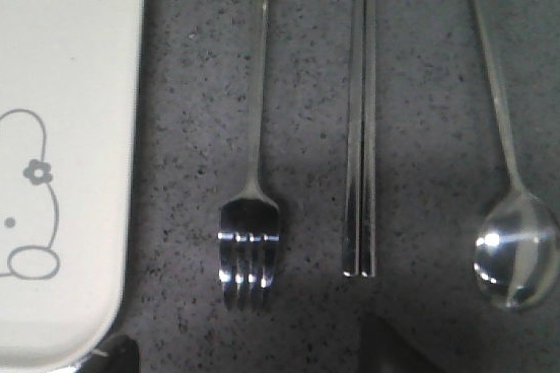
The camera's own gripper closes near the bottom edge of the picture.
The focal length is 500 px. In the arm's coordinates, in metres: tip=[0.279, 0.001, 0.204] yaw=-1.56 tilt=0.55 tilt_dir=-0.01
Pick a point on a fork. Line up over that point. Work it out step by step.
Fork: at (250, 218)
Spot straight below the gripper: (252, 351)
Offset right in the picture ≈ 0.001 m
Offset up in the picture ≈ 0.053 m
Picture right, in the arm's axes = (cos(yaw), sin(yaw)) = (cos(-1.56), sin(-1.56)) = (0.011, -1.000)
Picture up, in the arm's axes = (-sin(yaw), cos(yaw)) = (1.000, 0.011)
Move = offset right · picture right + offset up · picture up = 0.001 · (0.011, -1.000) + 0.053 · (1.000, 0.011) = (0.053, 0.000) m
Target = tip + move = (0.279, 0.001) + (0.053, 0.000) = (0.332, 0.001) m
Length of the move = √(0.053² + 0.000²) = 0.053 m
Lined up before the move (within 0.02 m)? 0.053 ≥ 0.02, so no
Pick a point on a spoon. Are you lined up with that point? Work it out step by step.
Spoon: at (517, 253)
Spot straight below the gripper: (252, 351)
Offset right in the picture ≈ 0.111 m
Offset up in the picture ≈ 0.038 m
Picture right, in the arm's axes = (cos(yaw), sin(yaw)) = (cos(-1.56), sin(-1.56)) = (0.011, -1.000)
Picture up, in the arm's axes = (-sin(yaw), cos(yaw)) = (1.000, 0.011)
Move = offset right · picture right + offset up · picture up = 0.111 · (0.011, -1.000) + 0.038 · (1.000, 0.011) = (0.039, -0.111) m
Target = tip + move = (0.279, 0.001) + (0.039, -0.111) = (0.318, -0.110) m
Length of the move = √(0.039² + (-0.111)²) = 0.118 m
Lined up (within 0.02 m)? 0.118 ≥ 0.02, so no
